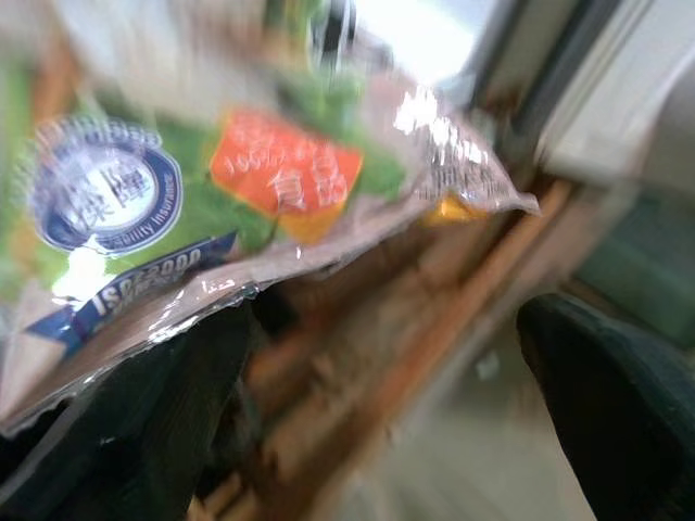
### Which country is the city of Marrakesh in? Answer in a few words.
Morocco

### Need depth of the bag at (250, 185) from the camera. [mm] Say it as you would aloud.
Eighty-five millimetres

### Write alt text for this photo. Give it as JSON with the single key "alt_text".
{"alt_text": "Blurry close-up of a shiny plastic package with green, orange and blue printing, above a wooden surface, with dark gripper fingers at the bottom."}

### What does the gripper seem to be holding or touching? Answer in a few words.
a shiny plastic food package

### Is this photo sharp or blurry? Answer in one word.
Blurry

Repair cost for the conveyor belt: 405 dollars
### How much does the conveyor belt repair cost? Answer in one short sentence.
The conveyor belt repair costs 405 dollars.

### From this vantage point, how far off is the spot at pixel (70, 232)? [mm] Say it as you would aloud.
Seventy-two millimetres

